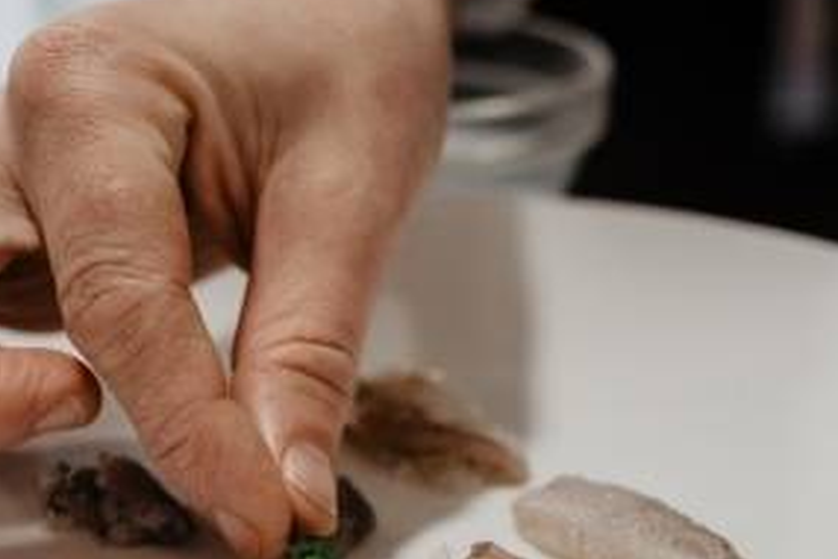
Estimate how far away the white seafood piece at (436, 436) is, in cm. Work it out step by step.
Opposite edges: (351, 414), (529, 471)
Physical size ≈ 3.6 cm
Apparent size = √((529 − 351)² + (471 − 414)²) = 187 px
Focal length ≈ 2580 px
Depth = focal length × physical size / apparent size = 2580 × 3.6 / 187 = 49.7 cm
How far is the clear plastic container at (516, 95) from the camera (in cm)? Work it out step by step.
Opposite edges: (448, 105), (611, 105)
Physical size ≈ 3.8 cm
Apparent size = 611 − 448 = 163 px
Depth = focal length × physical size / apparent size = 2580 × 3.8 / 163 = 60.1 cm
